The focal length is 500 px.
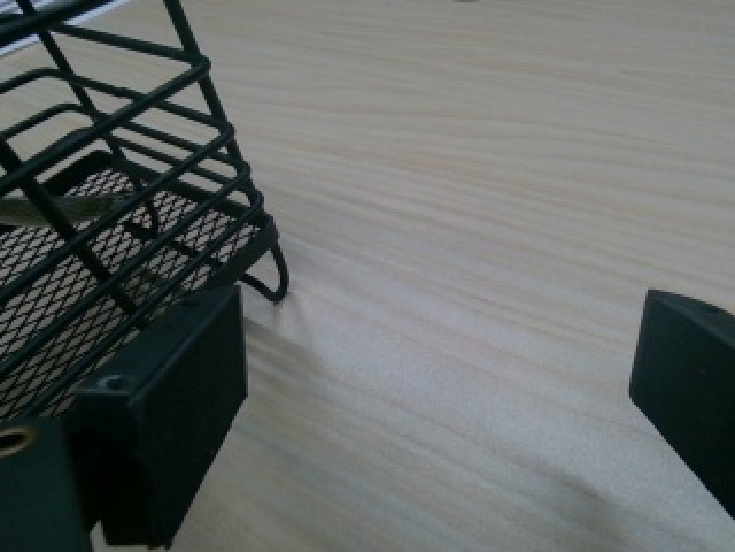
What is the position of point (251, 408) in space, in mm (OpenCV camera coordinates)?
(-32, 37, 140)

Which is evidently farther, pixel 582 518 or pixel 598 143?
pixel 598 143

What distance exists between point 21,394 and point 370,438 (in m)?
0.11

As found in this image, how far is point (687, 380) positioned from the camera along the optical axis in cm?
7.5

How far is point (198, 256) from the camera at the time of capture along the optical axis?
12.5 centimetres

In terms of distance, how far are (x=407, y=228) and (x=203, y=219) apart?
7.9 cm

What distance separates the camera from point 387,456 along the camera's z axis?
125mm

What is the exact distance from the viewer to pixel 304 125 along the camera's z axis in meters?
0.23

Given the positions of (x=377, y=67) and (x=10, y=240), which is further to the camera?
(x=377, y=67)

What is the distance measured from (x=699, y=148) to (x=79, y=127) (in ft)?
0.94

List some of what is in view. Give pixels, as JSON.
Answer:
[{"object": "basket wall", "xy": [51, 173]}]

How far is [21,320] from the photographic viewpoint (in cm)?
17.3

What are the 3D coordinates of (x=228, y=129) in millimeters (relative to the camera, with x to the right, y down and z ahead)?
(-36, -38, 131)

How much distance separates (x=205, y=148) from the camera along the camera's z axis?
12.9 centimetres

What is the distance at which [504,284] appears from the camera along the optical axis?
15.6 centimetres

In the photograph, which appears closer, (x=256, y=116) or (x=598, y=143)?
(x=598, y=143)

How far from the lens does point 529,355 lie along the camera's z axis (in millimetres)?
138

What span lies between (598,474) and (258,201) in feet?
0.37
